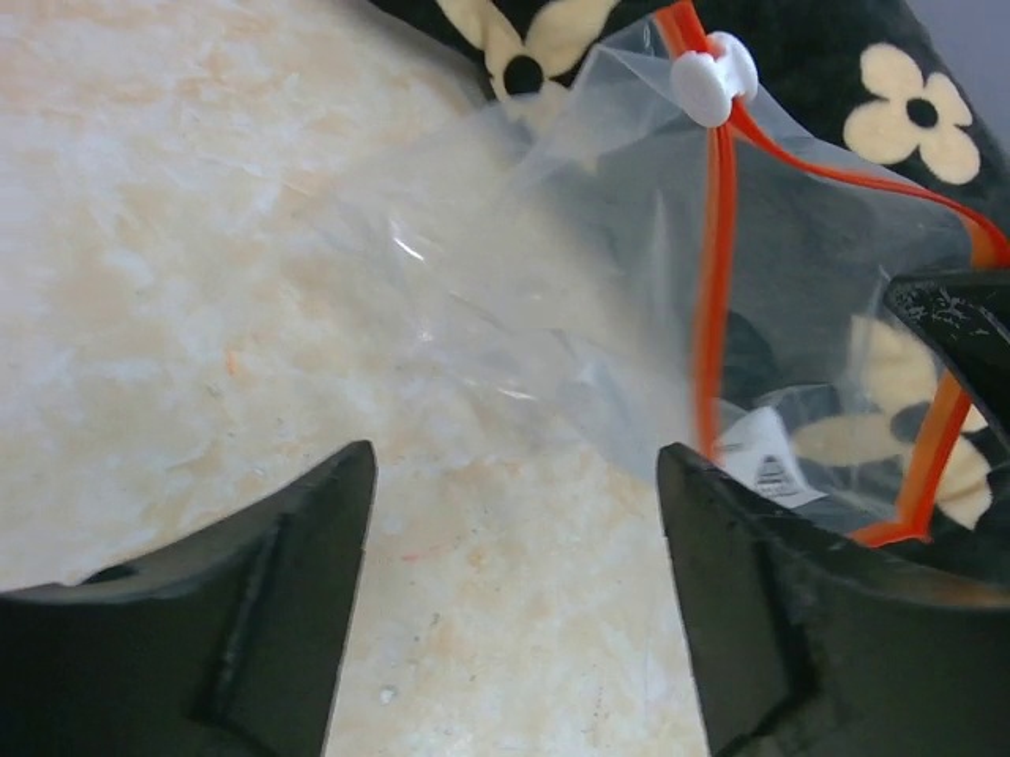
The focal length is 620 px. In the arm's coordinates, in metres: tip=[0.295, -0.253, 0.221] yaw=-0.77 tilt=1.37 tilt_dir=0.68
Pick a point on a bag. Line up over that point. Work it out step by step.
Bag: pixel (559, 235)
Spot straight below the gripper: (322, 576)
Offset right in the image ≈ 0.134 m
Offset up in the image ≈ 0.254 m
Image right, in the arm's axes = (cos(yaw), sin(yaw)) = (cos(-0.77), sin(-0.77)) = (0.718, -0.696)
Image up, in the arm's axes = (-sin(yaw), cos(yaw)) = (0.696, 0.718)
Move = offset right × image right + offset up × image up = 0.134 × (0.718, -0.696) + 0.254 × (0.696, 0.718) = (0.273, 0.089) m
Target = tip + move = (0.295, -0.253) + (0.273, 0.089) = (0.568, -0.164) m
Length of the move = √(0.273² + 0.089²) = 0.287 m
Lined up before moving (within 0.02 m)? 0.287 ≥ 0.02, so no
